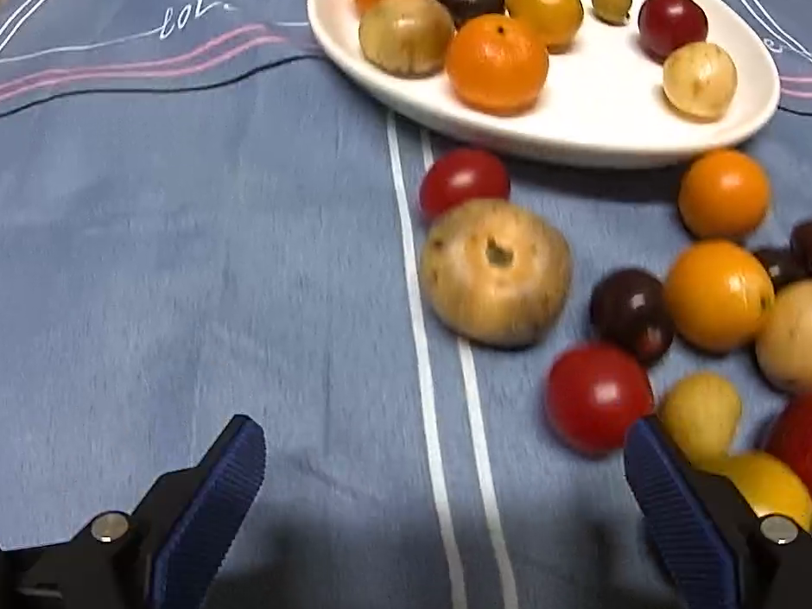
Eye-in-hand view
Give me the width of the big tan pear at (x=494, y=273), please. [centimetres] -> It's about 4.5 centimetres across.
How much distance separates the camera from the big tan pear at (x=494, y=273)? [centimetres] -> Somewhere near 14.8 centimetres.
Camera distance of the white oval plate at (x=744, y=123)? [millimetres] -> It's roughly 197 millimetres from the lens.
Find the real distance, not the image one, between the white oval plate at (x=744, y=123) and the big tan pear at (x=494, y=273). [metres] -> Roughly 0.142 metres in a straight line.
